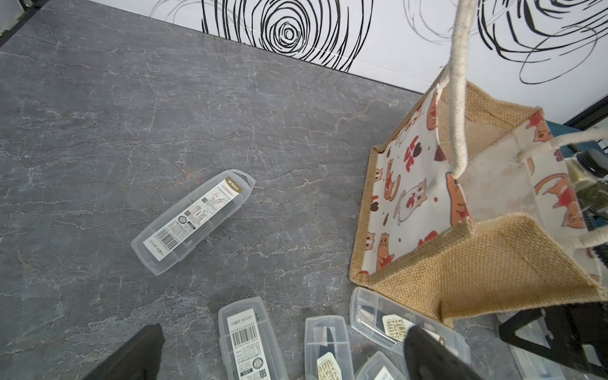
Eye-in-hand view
Input: Which is the far one, point [547, 164] or point [43, 274]? Answer in a sentence.
Output: It's point [547, 164].
Input: What is the depth value of point [346, 332]? Answer in a sentence.
Output: I'd say 250 mm.
Input: i need the depth for the canvas bag seen at [478, 264]
Answer in a sentence.
Output: I'd say 253 mm.
Input: Can you tell how far point [23, 328] is from the camera? Answer in a sentence.
Output: Point [23, 328] sits about 179 mm away.
Input: I'd like to know which is nearer the camera: point [65, 200] or point [165, 14]. Tell me briefly.
Output: Point [65, 200], by the look of it.
Input: Estimate the distance between the camera and point [331, 352]. Tell me briefly.
Output: Close to 235 mm.
